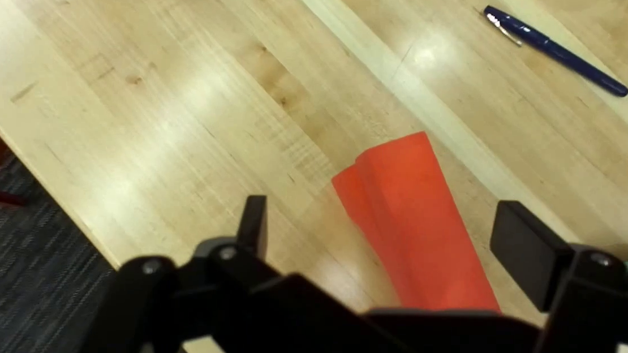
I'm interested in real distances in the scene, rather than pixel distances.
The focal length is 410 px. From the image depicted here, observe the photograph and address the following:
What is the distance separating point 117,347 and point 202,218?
0.847ft

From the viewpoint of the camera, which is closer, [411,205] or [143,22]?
[411,205]

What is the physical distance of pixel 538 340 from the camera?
0.078 metres

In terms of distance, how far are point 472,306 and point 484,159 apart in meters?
0.169

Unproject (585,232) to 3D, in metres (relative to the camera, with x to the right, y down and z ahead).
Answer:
(0.225, 0.047, 0.350)

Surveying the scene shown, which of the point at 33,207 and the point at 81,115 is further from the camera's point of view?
the point at 33,207

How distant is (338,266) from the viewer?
33.4 centimetres

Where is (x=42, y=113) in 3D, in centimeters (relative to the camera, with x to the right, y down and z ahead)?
(-22.4, -5.2, 33.7)

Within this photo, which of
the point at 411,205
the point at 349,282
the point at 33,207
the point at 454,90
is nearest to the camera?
the point at 411,205

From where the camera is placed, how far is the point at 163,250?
0.328 m

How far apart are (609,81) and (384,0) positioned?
0.203m

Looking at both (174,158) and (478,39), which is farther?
(478,39)

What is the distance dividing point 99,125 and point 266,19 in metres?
0.166

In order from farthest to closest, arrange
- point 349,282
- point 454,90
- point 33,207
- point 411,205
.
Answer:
point 33,207 > point 454,90 > point 349,282 > point 411,205

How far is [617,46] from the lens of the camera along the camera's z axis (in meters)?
0.371

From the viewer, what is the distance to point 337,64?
1.171ft

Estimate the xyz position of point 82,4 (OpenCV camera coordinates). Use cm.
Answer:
(-19.9, -14.8, 35.0)

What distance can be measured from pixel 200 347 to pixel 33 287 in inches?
48.99

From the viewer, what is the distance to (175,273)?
0.347 ft

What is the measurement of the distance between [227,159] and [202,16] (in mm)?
128

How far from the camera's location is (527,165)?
0.356 metres

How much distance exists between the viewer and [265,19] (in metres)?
0.358

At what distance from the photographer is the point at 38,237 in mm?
1296
